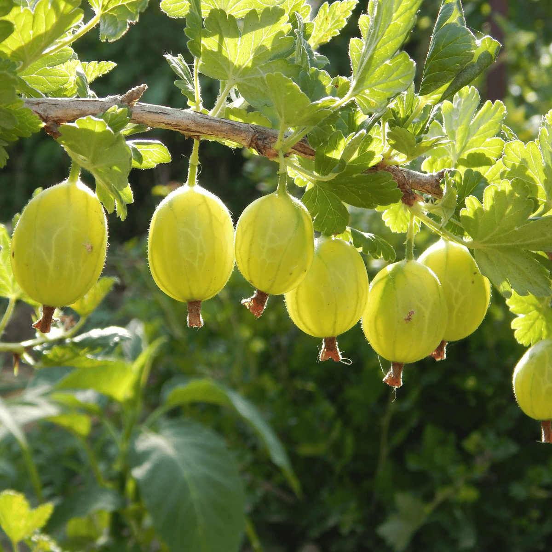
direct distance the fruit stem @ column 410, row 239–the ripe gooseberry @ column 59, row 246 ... 7.5 centimetres
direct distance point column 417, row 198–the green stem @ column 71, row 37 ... 7.8 centimetres
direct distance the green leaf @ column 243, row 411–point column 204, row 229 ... 23.4 centimetres
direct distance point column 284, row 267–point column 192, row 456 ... 23.2 centimetres
